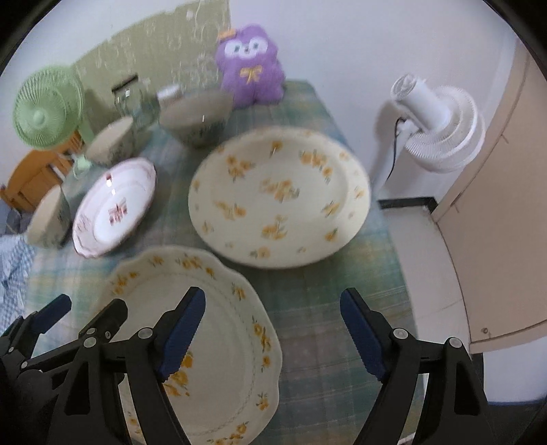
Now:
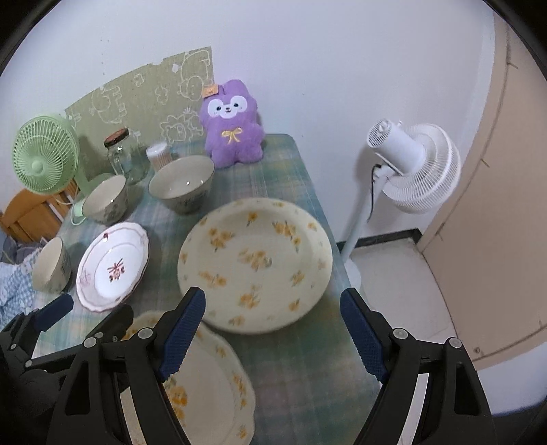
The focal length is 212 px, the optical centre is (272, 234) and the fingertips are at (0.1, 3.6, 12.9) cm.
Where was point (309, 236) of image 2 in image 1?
[342, 166]
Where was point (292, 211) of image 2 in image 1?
[321, 140]
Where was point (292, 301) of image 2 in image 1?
[327, 232]
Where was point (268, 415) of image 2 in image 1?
[294, 378]
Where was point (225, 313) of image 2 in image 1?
[245, 245]
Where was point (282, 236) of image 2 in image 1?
[310, 166]
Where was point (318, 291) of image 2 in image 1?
[357, 221]
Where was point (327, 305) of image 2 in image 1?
[363, 245]
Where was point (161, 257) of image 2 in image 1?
[169, 192]
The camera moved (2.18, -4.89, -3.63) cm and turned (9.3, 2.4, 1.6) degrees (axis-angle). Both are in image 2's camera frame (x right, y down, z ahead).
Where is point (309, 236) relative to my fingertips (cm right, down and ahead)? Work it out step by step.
Same point in image 1: (342, 166)
Lens distortion: too large to triangulate
Depth by eye ~ 28.7 cm
Right of the camera = (x - centre x) * depth / focal length = (309 - 272) * 28.7 / 212 = 5.0 cm
Down from the camera = (y - centre y) * depth / focal length = (236 - 234) * 28.7 / 212 = 0.3 cm
From the fingertips = (right, down, depth) - fingertips = (5.0, 0.3, 28.7) - (0.1, 3.6, 12.9) = (4.9, -3.3, 15.8) cm
Would closing now pinch that exact spot? no
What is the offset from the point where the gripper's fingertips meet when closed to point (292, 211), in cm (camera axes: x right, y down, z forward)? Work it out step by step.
Same point in image 1: (321, 140)
Lens distortion: too large to triangulate
Depth by eye ~ 31.6 cm
Right of the camera = (x - centre x) * depth / focal length = (292 - 272) * 31.6 / 212 = 3.0 cm
Down from the camera = (y - centre y) * depth / focal length = (211 - 234) * 31.6 / 212 = -3.4 cm
From the fingertips = (right, down, depth) - fingertips = (3.0, -3.4, 31.6) - (0.1, 3.6, 12.9) = (2.9, -7.0, 18.7) cm
Would closing now pinch that exact spot? no
